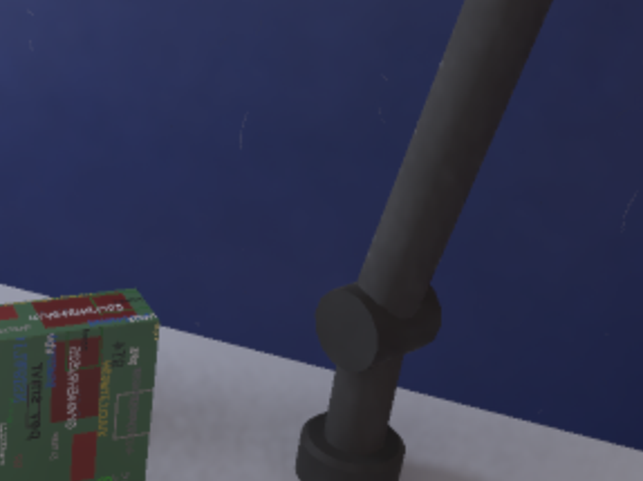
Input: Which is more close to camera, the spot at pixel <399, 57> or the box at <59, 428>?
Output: Going with the box at <59, 428>.
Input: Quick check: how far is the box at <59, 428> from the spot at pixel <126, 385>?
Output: I get 4.4 centimetres.
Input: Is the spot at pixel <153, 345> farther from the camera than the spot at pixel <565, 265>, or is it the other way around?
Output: The spot at pixel <565, 265>, by depth.
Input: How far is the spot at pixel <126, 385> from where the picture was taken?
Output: I'd say 63.3 centimetres.
